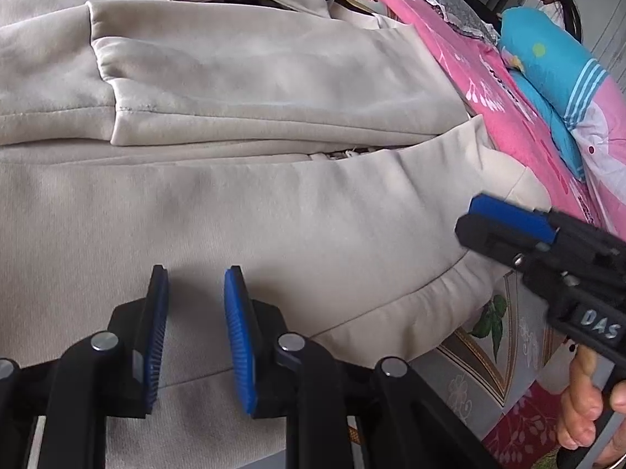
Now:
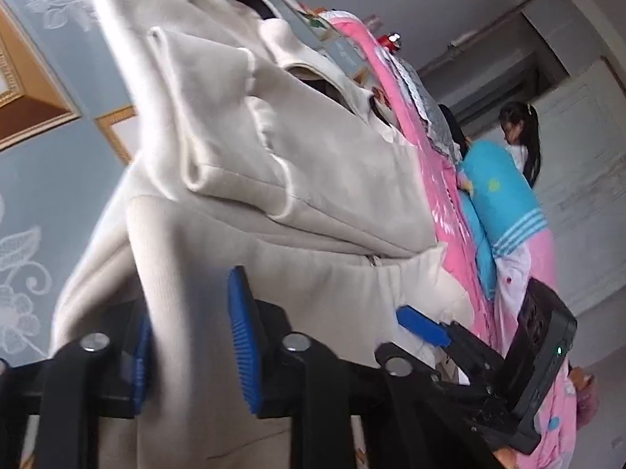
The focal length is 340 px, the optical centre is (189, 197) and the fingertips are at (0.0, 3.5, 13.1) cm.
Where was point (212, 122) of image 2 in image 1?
[20, 80]
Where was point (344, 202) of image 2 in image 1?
[269, 99]
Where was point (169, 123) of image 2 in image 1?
out of view
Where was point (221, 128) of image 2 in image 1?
[33, 82]
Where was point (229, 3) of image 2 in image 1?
out of view
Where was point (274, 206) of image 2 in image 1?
[95, 128]
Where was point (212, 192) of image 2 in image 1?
[2, 140]
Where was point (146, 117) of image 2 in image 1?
out of view
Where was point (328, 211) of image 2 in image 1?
[199, 111]
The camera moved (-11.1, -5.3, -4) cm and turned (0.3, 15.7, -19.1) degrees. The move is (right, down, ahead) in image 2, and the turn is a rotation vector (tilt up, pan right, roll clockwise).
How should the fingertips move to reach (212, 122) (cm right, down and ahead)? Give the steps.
Match in image 1: (20, 80)
Lens distortion: too large to triangulate
Depth ≈ 16.4 cm
Right of the camera = (x - centre x) × depth / focal length = (212 - 189) × 16.4 / 340 = 1.1 cm
Down from the camera = (y - centre y) × depth / focal length = (122 - 197) × 16.4 / 340 = -3.6 cm
Offset = (right, down, depth) - fingertips = (1.1, -3.6, 16.4) - (0.0, 3.5, 13.1) = (1.1, -7.1, 3.3) cm
Between the fingers? no
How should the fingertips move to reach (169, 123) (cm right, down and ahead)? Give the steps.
Match in image 1: out of view, so can't triangulate
Depth ≈ 15.2 cm
Right of the camera = (x - centre x) × depth / focal length = (169 - 189) × 15.2 / 340 = -0.9 cm
Down from the camera = (y - centre y) × depth / focal length = (123 - 197) × 15.2 / 340 = -3.3 cm
Offset = (right, down, depth) - fingertips = (-0.9, -3.3, 15.2) - (0.0, 3.5, 13.1) = (-0.9, -6.8, 2.1) cm
Between the fingers? no
